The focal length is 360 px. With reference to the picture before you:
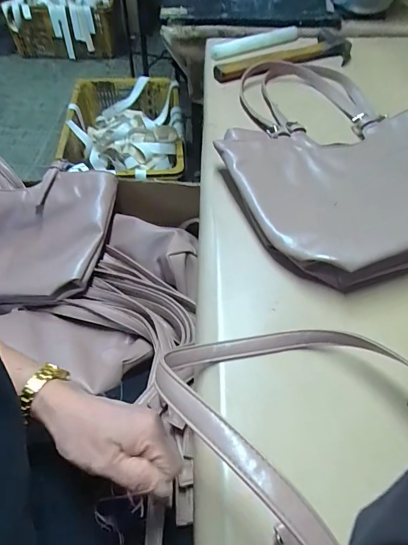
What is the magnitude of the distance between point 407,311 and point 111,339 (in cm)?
44.2

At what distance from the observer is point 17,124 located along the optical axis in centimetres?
208.7

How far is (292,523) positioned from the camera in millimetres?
191

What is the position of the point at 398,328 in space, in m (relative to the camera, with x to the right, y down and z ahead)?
(0.225, 0.065, 0.414)

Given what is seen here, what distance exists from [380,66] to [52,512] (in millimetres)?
1035

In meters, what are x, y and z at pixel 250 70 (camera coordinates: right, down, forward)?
(0.092, -0.402, 0.720)

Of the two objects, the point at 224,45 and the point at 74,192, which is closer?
the point at 74,192

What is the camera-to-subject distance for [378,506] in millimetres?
267

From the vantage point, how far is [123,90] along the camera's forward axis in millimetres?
1848

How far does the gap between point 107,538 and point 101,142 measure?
1.506 meters

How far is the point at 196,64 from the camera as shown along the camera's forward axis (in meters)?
1.099

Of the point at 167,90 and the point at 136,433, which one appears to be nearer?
the point at 136,433

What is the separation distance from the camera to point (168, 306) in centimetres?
60.2

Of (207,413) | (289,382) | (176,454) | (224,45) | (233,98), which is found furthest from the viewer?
(224,45)

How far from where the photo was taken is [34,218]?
692 mm

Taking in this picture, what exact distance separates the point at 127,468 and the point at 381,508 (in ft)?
0.632

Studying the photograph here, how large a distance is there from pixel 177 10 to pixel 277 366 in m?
1.159

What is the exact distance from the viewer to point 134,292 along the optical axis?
63.6 cm

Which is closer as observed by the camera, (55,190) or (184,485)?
(184,485)

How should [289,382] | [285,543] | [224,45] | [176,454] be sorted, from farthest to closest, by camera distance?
[224,45] → [289,382] → [176,454] → [285,543]

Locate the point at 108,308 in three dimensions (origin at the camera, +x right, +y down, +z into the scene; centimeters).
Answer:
(-16.5, 6.2, 62.0)

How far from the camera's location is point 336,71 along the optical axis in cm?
81.1

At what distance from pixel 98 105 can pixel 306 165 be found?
1714 millimetres
